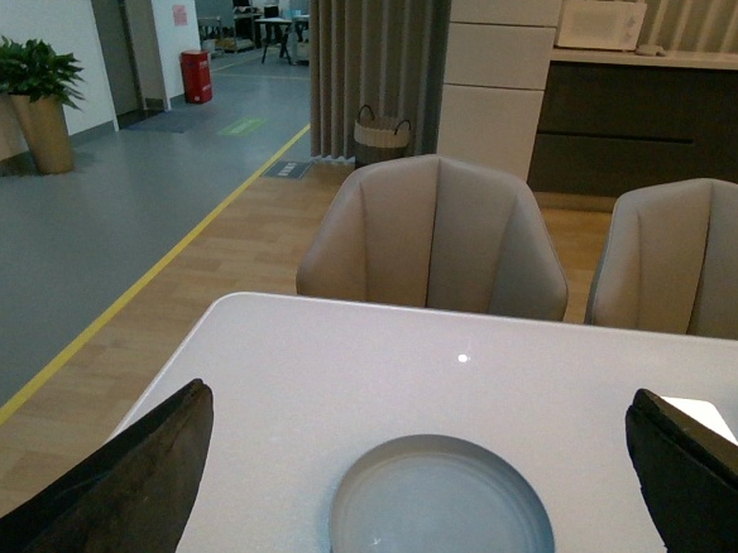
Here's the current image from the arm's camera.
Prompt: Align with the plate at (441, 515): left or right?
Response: Right

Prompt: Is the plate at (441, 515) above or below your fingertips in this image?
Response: Below

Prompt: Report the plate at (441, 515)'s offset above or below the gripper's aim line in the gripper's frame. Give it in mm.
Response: 341 mm down

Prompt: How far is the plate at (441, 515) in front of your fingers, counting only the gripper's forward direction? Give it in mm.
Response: 223 mm

